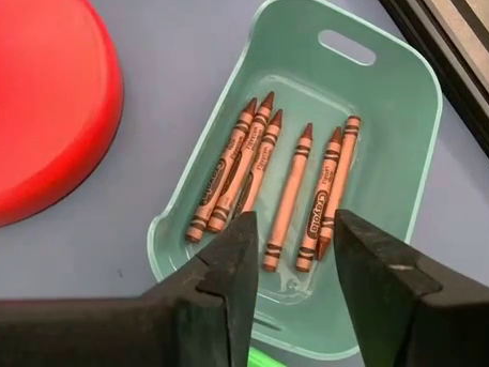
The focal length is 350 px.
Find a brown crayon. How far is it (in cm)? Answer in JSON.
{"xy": [285, 212], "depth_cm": 19.8}
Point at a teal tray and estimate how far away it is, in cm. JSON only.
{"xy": [330, 85], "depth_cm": 21.8}
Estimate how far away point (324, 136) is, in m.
0.220
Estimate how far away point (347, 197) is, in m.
0.210
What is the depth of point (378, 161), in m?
0.208
